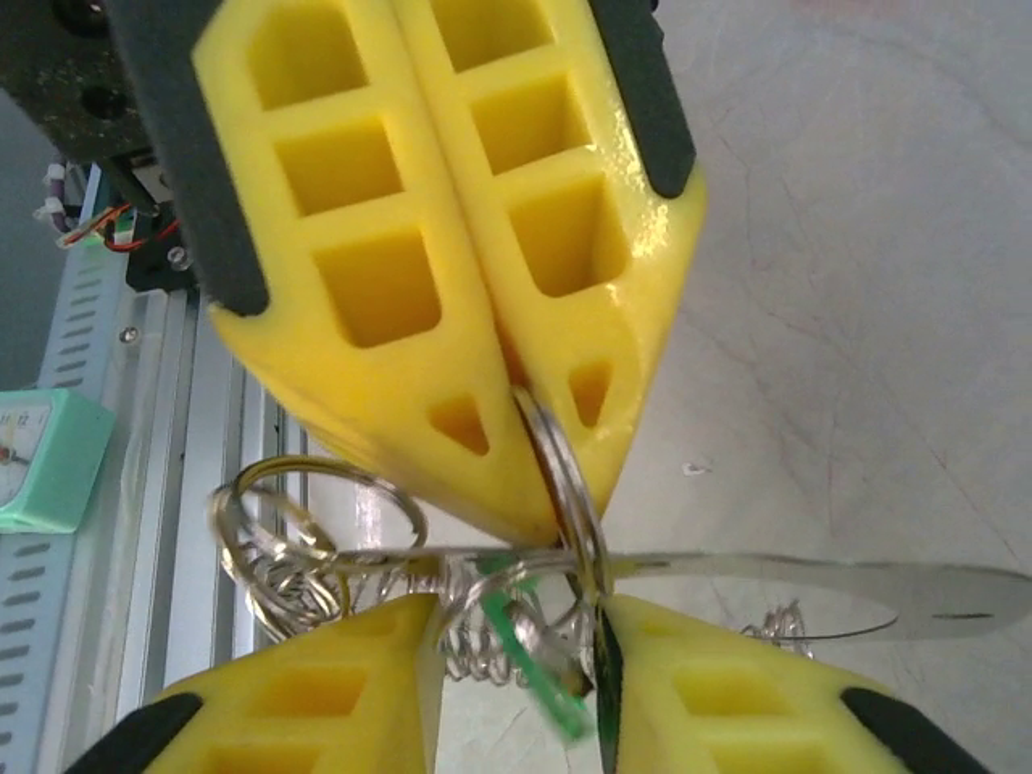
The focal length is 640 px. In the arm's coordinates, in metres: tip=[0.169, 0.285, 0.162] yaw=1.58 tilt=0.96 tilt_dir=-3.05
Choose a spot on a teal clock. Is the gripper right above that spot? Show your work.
Teal clock: at (55, 434)
Going straight down, the gripper lands at: (570, 686)
Gap right in the picture ≈ -0.219 m
Gap up in the picture ≈ 0.102 m
Picture right, in the arm's axes = (cos(yaw), sin(yaw)) = (cos(1.58), sin(1.58)) = (-0.009, 1.000)
Picture up, in the arm's axes = (-sin(yaw), cos(yaw)) = (-1.000, -0.009)
Move = gap right × picture right + gap up × picture up = -0.219 × (-0.009, 1.000) + 0.102 × (-1.000, -0.009) = (-0.100, -0.220) m
Goal = tip + move = (0.169, 0.285) + (-0.100, -0.220) = (0.069, 0.065) m
Length of the move = √((-0.100)² + (-0.220)²) = 0.242 m
Lined up (within 0.02 m)? 0.242 ≥ 0.02, so no
